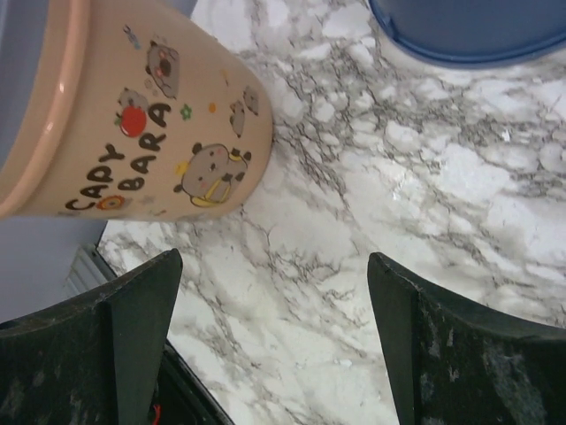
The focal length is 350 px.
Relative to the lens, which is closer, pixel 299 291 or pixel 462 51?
pixel 462 51

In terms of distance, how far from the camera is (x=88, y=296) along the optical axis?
95mm

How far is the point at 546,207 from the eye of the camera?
0.259m

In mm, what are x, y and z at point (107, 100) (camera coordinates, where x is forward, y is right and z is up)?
(222, -115, 74)

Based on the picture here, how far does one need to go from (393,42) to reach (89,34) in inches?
10.37

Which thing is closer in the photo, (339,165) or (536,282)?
(536,282)

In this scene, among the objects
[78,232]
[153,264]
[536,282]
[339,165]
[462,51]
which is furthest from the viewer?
[78,232]

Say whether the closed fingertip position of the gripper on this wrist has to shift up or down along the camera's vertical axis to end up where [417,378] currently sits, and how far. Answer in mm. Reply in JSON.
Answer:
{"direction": "down", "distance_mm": 23}

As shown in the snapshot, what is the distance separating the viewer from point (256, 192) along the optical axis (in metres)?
0.414

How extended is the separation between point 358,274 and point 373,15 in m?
0.263

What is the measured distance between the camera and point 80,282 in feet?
2.026

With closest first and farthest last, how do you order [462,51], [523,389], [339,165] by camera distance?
[523,389], [462,51], [339,165]

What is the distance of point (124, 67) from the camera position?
0.740 feet

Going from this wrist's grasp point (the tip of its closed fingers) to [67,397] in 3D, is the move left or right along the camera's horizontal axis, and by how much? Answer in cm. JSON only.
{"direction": "left", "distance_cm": 4.2}

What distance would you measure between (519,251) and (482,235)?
28 mm

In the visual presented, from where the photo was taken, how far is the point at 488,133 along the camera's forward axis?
0.285m

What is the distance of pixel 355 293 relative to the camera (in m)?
0.336

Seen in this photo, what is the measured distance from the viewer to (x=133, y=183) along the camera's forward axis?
0.909ft

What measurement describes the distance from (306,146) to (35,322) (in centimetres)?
33.1

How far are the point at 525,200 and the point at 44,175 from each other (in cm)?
34.5

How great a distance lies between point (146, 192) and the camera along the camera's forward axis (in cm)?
29.5

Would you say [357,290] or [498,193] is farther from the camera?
[357,290]

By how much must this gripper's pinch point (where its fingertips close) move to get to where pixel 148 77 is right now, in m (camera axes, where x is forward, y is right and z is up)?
(0.093, -0.091, 0.116)

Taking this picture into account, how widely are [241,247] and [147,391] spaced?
0.305 meters

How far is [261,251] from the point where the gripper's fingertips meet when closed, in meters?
0.255

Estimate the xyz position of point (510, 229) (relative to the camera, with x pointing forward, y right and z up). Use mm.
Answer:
(270, 177, -12)

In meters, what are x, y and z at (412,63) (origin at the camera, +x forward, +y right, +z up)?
(0.325, 0.120, 0.143)
